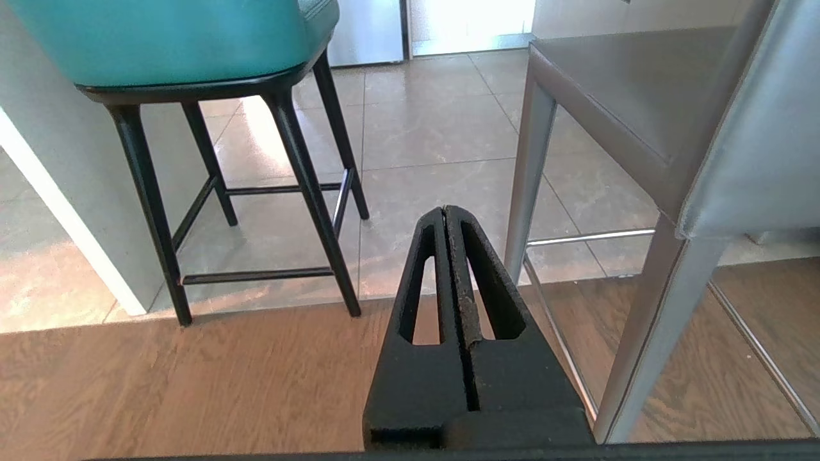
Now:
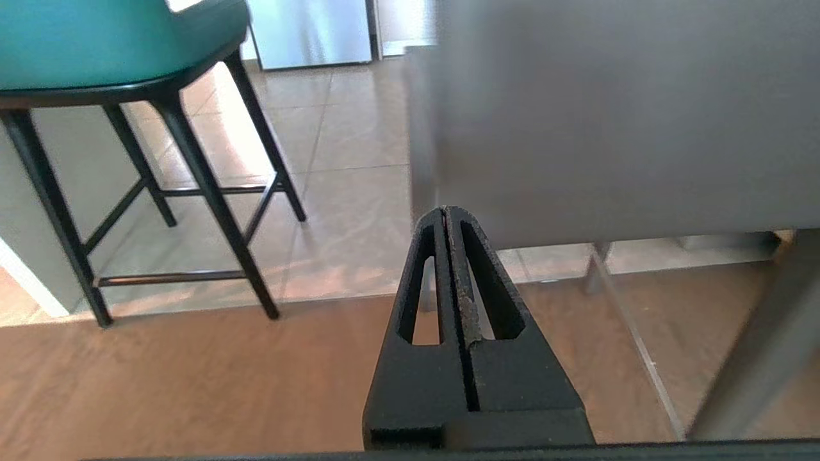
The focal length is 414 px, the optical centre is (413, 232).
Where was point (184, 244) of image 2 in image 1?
[248, 243]
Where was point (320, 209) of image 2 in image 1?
[381, 206]
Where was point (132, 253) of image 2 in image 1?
[198, 252]
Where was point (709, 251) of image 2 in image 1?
[782, 246]
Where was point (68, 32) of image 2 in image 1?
[209, 25]
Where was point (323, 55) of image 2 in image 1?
[356, 55]
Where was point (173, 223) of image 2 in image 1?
[234, 222]
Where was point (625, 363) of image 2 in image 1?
[719, 357]
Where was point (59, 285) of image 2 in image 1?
[137, 284]
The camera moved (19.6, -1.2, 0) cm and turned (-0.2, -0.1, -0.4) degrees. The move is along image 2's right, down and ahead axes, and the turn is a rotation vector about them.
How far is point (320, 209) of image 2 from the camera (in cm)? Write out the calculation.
Same point in image 1: (381, 206)
Lens distortion: small
Without the rotation = (381, 206) rotated by (0.2, 0.1, 0.4) degrees = (382, 204)
Disparity in x = 382 - 320 = 62 px
Pixels from centre = 382 - 413 = -31 px
Depth = (focal length * move right - pixels from centre * move ahead) / disparity = (414 * 19.6 - (-31) * 0) / 62 = (8114.4 - 0) / 62 = 8114.4 / 62 = 130.9 cm
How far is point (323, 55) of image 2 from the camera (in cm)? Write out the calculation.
Same point in image 1: (356, 55)
Lens distortion: small
Without the rotation = (356, 55) rotated by (0.2, 0.1, 0.4) degrees = (358, 53)
Disparity in x = 358 - 323 = 35 px
Pixels from centre = 358 - 413 = -55 px
Depth = (focal length * move right - pixels from centre * move ahead) / disparity = (414 * 19.6 - (-55) * 0) / 35 = (8114.4 - 0) / 35 = 8114.4 / 35 = 231.8 cm
